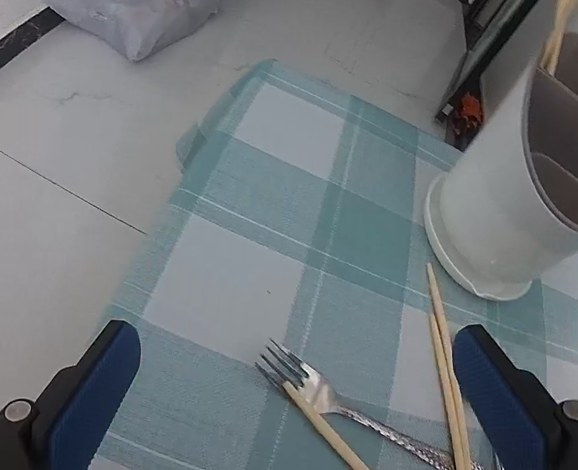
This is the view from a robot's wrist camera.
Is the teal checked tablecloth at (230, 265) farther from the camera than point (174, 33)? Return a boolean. false
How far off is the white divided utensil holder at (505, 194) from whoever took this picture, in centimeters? Roughly 20.9 centimeters.
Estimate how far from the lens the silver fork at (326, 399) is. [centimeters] Close to 20.1 centimeters.
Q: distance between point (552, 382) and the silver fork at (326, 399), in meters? About 0.205 meters.
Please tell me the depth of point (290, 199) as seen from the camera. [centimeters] Maybe 26.3 centimeters.
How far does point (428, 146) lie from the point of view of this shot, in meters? Maybe 0.348 meters.
